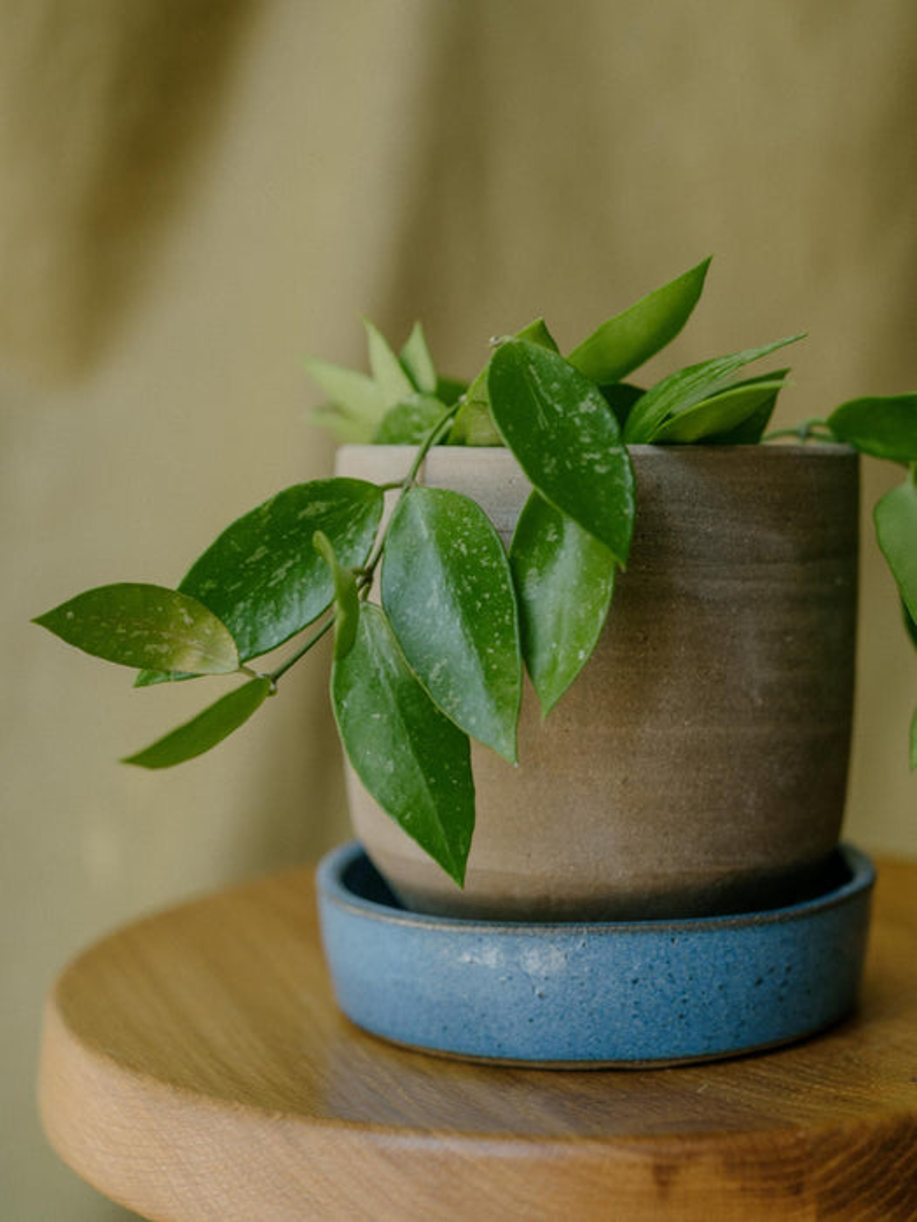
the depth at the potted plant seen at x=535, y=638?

49.3 centimetres

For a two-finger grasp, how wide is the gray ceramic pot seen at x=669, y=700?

13.5 centimetres

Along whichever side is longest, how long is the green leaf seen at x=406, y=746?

6.9 centimetres

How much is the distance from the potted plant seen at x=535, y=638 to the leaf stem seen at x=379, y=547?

5.2 centimetres

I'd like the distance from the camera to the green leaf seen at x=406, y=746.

49.3 centimetres

